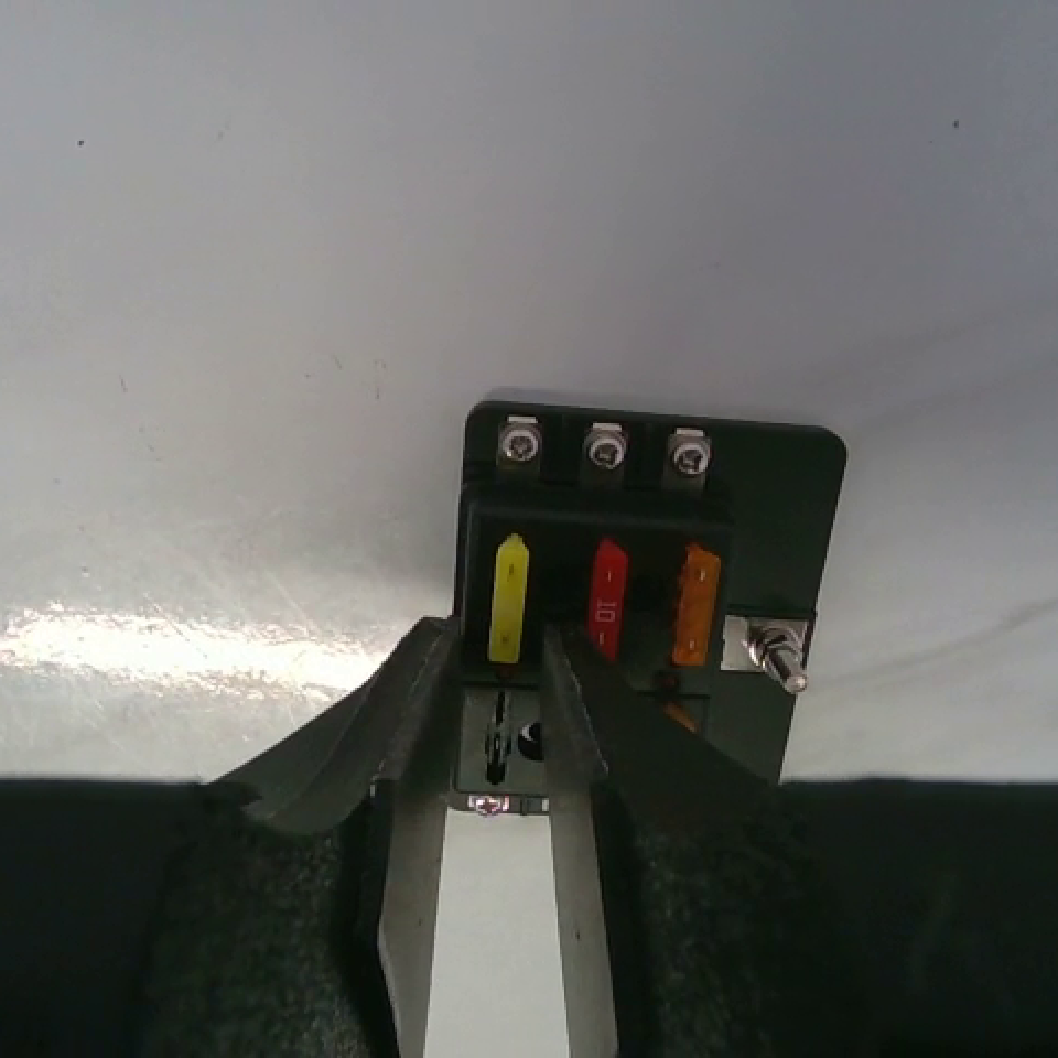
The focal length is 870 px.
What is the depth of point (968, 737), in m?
0.18
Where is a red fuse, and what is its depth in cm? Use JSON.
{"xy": [609, 567], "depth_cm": 14.4}
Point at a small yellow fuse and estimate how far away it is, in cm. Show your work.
Location: (512, 560)
Opposite edges: (503, 663), (514, 533)
Apparent size = √((514 - 503)² + (663 - 533)²) = 130 px
True size ≈ 2.3 cm
Distance = focal length × true size / apparent size = 870 × 2.3 / 130 = 15.4 cm
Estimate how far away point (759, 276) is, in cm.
15.1
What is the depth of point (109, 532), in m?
0.16
